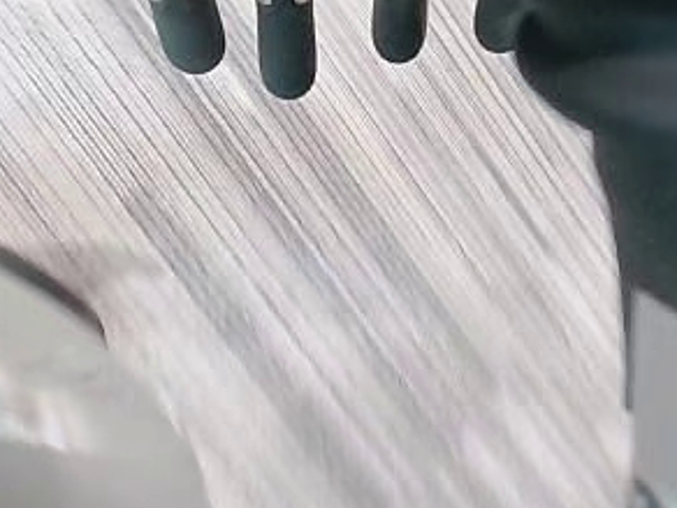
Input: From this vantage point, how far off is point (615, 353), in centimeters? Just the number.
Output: 66
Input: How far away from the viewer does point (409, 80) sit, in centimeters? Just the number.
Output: 59
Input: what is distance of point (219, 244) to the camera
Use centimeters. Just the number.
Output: 54
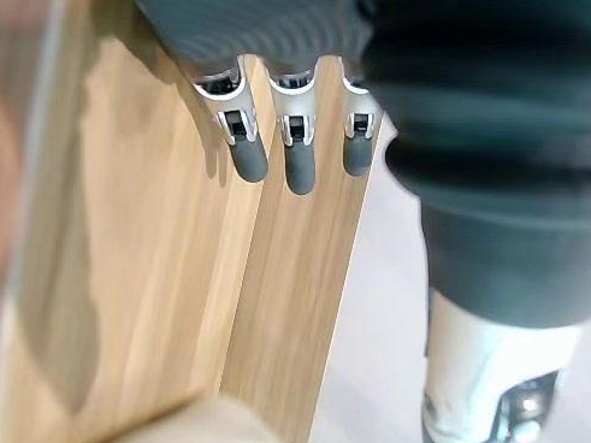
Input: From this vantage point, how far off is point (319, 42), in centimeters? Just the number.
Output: 7
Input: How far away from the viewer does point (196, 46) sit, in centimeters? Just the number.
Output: 8
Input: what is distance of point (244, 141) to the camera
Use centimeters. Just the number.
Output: 14
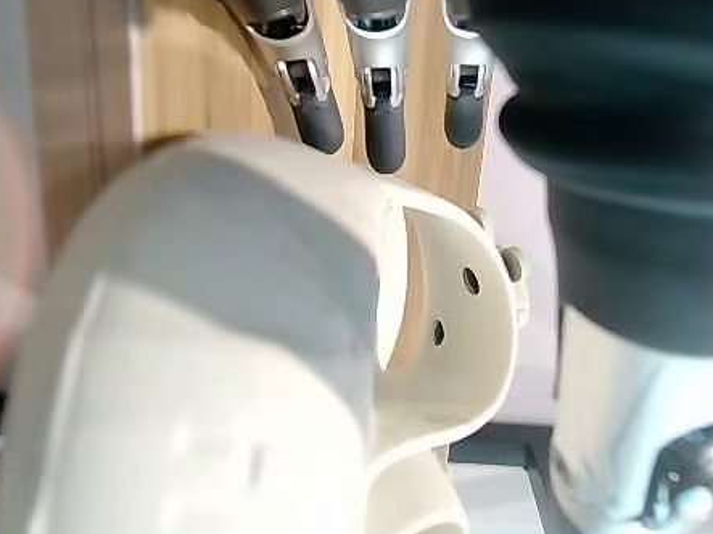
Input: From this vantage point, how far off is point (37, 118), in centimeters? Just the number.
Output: 9
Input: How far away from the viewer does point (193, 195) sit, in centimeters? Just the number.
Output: 7
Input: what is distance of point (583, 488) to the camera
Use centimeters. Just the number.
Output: 8
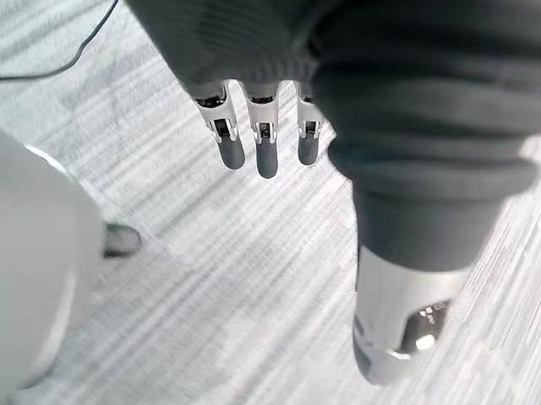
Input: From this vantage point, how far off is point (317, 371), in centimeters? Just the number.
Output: 64
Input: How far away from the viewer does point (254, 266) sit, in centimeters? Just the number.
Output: 59
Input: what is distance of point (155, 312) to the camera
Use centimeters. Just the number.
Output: 51
